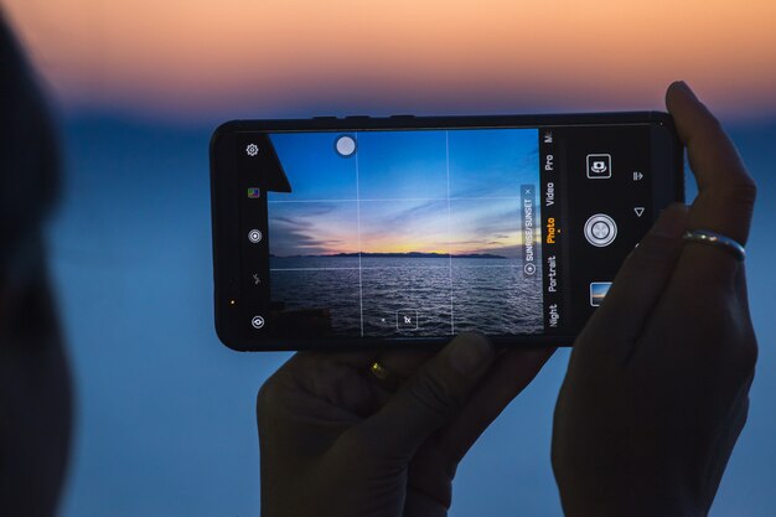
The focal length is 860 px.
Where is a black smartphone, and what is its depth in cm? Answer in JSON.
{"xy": [430, 223], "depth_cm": 30.9}
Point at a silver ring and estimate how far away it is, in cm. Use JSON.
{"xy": [717, 242], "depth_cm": 27.1}
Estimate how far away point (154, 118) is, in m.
0.35
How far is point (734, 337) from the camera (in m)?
0.27
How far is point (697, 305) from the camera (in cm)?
26.8
